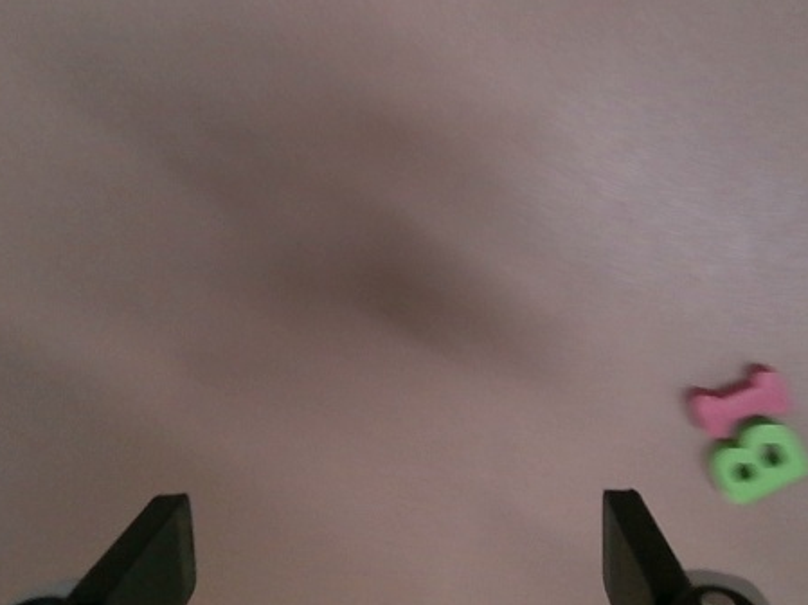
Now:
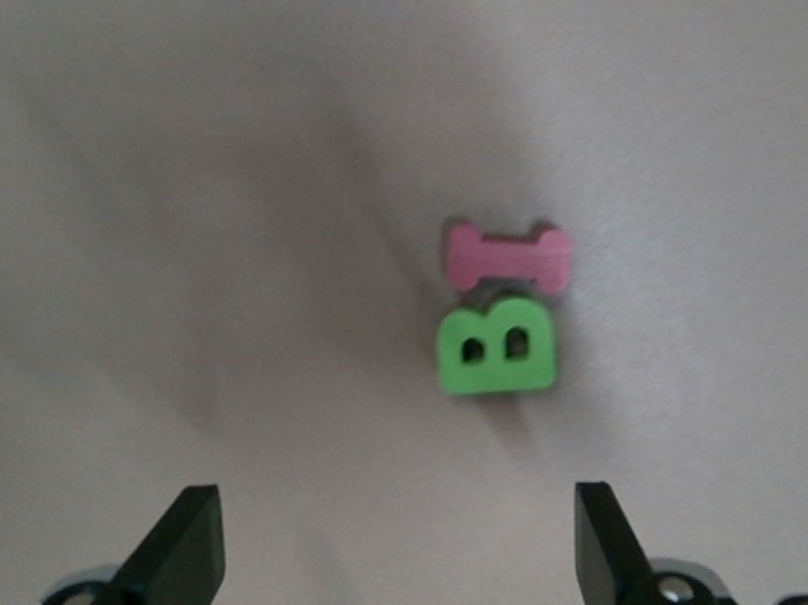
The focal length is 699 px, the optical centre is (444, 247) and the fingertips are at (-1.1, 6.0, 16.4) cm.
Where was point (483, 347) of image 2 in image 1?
[752, 465]
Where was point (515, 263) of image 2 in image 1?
[745, 404]
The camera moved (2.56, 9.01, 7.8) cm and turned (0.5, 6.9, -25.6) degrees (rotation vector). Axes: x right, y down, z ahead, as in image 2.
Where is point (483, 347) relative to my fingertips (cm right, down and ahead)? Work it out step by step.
Match in image 1: (752, 465)
Lens distortion: small
Without the rotation = (752, 465) rotated by (-0.5, -6.9, 25.6) degrees = (540, 554)
Parallax in y = 554 - 347 = 207 px
Pixels from centre = 554 - 247 = 307 px
Depth = (focal length · move down - pixels from centre · move ahead) / parallax = (699 · 9.01 - 307 · 7.8) / 207 = (6297.99 - 2394.6) / 207 = 3903.39 / 207 = 18.9 cm
Right of the camera = (x - centre x) · depth / focal length = (483 - 444) · 18.9 / 699 = 1.1 cm
Down from the camera = (y - centre y) · depth / focal length = (347 - 247) · 18.9 / 699 = 2.7 cm
From the fingertips = (right, down, depth) - fingertips = (1.1, 2.7, 18.9) - (-1.1, 6.0, 16.4) = (2.2, -3.3, 2.5) cm
If I closed now, would that point be between the fingertips? no
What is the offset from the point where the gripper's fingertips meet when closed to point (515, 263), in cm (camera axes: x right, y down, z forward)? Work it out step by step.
Match in image 1: (745, 404)
Lens distortion: small
Without the rotation = (745, 404) rotated by (-0.5, -6.9, 25.6) degrees = (559, 497)
Parallax in y = 497 - 263 = 234 px
Pixels from centre = 497 - 247 = 250 px
Depth = (focal length · move down - pixels from centre · move ahead) / parallax = (699 · 9.01 - 250 · 7.8) / 234 = (6297.99 - 1950) / 234 = 4347.99 / 234 = 18.6 cm
Right of the camera = (x - centre x) · depth / focal length = (515 - 444) · 18.6 / 699 = 1.9 cm
Down from the camera = (y - centre y) · depth / focal length = (263 - 247) · 18.6 / 699 = 0.4 cm
From the fingertips = (right, down, depth) - fingertips = (1.9, 0.4, 18.6) - (-1.1, 6.0, 16.4) = (3.0, -5.6, 2.2) cm
If I closed now, would that point be between the fingertips? no
